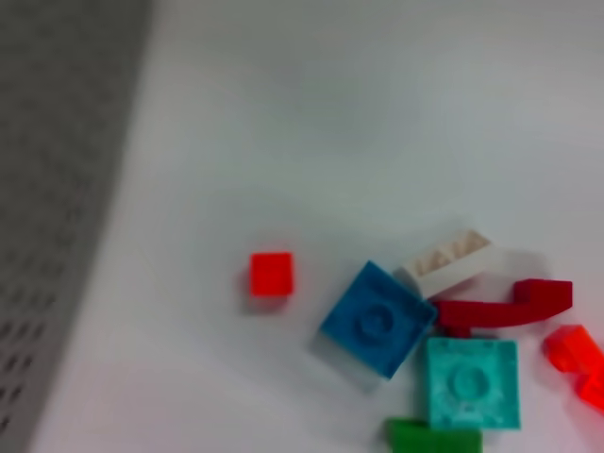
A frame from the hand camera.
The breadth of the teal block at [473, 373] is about 3 cm.
